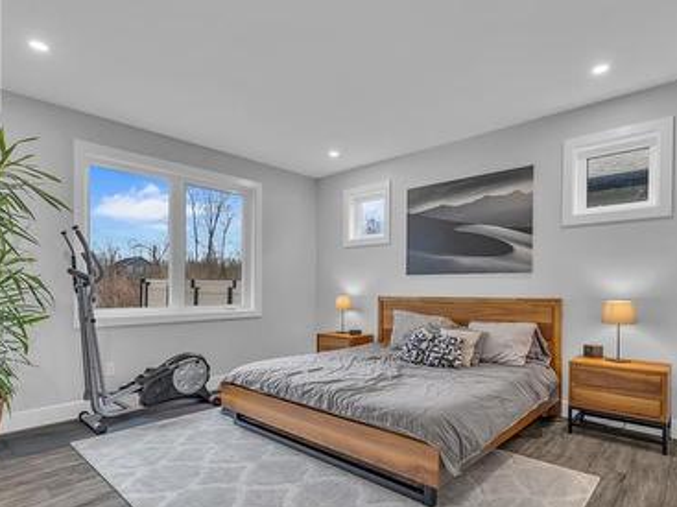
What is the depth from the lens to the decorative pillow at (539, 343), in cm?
378.9
